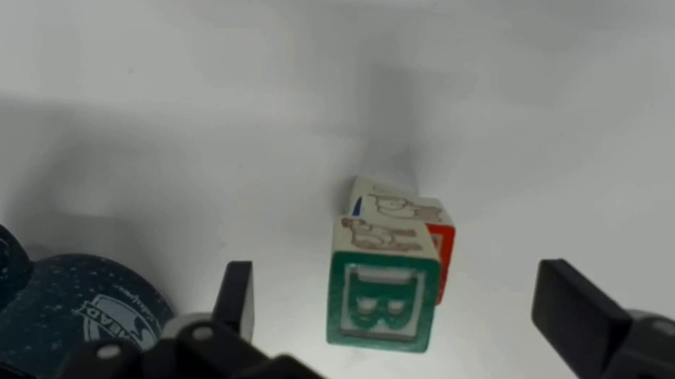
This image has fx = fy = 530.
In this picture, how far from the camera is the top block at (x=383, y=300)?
15 cm

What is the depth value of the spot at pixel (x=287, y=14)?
21 cm

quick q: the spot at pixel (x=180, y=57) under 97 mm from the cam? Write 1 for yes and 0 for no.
0

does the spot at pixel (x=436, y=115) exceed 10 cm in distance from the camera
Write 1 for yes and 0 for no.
1

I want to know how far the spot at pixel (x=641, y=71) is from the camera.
22 cm

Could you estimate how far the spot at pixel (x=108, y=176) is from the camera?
23 cm

